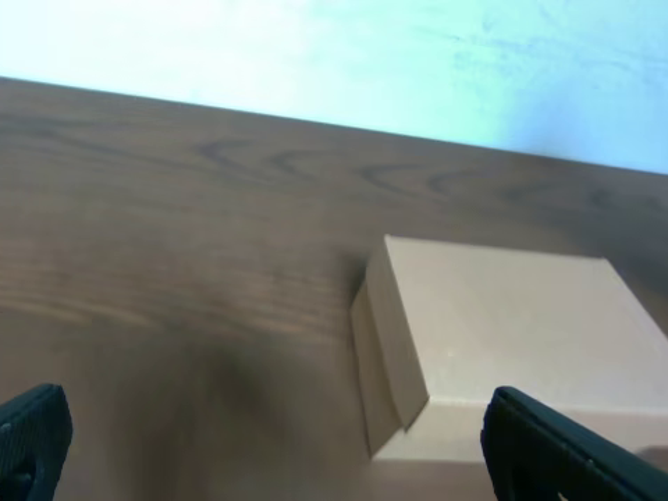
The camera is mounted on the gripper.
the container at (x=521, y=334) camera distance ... 292mm
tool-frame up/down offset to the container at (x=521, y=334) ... 105mm down
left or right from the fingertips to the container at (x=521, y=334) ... right
